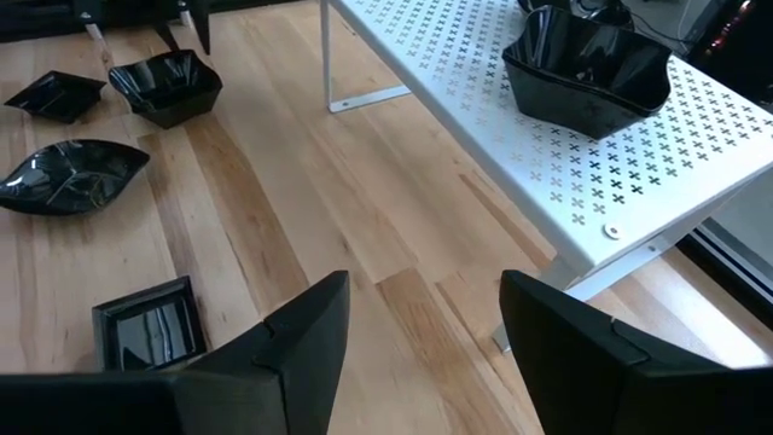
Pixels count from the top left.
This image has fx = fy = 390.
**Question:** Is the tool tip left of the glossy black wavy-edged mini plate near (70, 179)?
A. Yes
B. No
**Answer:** B

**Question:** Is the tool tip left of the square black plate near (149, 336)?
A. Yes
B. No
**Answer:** B

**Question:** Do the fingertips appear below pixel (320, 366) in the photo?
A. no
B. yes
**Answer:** A

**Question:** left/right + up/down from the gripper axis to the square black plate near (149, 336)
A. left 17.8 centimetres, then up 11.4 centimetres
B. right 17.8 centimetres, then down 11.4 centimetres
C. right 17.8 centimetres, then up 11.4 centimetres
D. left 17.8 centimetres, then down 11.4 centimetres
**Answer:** D

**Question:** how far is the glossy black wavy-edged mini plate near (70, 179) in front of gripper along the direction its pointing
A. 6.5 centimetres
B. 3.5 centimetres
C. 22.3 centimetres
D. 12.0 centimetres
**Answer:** C

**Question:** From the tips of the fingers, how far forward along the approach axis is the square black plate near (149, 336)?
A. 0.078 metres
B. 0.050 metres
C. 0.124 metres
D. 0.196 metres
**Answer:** C

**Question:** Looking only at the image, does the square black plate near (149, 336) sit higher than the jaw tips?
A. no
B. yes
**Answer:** A

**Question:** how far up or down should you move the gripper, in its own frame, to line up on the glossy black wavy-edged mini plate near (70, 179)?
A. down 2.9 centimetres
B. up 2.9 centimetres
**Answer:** A

